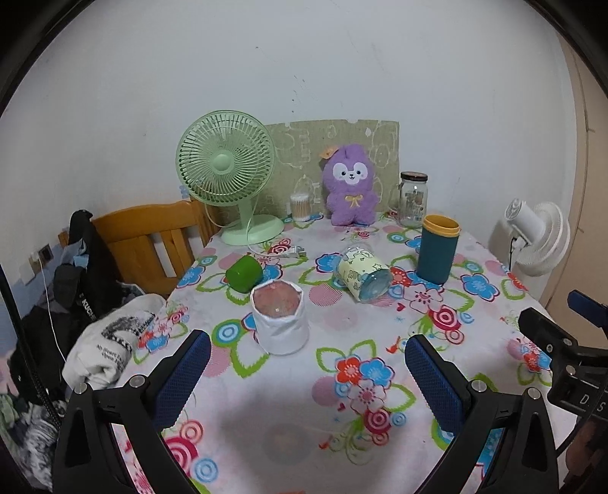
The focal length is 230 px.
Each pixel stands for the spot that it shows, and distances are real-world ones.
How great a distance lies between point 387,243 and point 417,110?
446mm

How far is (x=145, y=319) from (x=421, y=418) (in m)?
0.642

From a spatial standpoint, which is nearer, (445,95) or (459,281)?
(459,281)

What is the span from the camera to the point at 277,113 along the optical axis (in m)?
0.558

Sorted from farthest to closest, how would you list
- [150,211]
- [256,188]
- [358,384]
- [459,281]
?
1. [150,211]
2. [256,188]
3. [459,281]
4. [358,384]

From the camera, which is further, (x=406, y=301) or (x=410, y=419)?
(x=406, y=301)

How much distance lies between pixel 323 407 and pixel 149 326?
31.8 cm

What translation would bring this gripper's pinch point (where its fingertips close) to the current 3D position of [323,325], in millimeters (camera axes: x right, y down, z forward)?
(24, 50, 194)

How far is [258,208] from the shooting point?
711 mm

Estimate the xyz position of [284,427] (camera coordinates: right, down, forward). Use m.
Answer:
(-0.023, 0.167, 0.199)

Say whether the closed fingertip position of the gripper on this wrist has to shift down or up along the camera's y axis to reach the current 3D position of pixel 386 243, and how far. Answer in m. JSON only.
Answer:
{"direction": "up", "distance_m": 0.086}

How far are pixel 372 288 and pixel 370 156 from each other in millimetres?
463

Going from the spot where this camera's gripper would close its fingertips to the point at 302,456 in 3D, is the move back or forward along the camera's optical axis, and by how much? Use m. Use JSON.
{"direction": "forward", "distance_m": 0.038}

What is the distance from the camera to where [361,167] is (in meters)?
0.577

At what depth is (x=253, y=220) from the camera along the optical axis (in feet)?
2.046

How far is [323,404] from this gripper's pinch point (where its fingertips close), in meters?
0.148

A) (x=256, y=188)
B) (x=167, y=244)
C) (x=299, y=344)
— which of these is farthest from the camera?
(x=167, y=244)

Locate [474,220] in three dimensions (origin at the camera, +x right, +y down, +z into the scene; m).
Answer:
(0.637, -0.170, 0.707)

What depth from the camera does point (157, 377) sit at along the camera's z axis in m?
0.067

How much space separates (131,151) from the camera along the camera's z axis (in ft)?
1.882

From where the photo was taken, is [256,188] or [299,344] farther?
[256,188]

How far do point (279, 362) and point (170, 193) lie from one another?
684 millimetres

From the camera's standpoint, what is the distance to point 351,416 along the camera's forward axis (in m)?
0.204

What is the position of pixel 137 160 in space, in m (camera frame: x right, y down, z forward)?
(-0.588, -0.365, 0.594)

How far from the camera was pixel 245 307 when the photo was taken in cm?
37.2

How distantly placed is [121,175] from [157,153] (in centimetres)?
20.0

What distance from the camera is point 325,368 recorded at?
0.859 ft
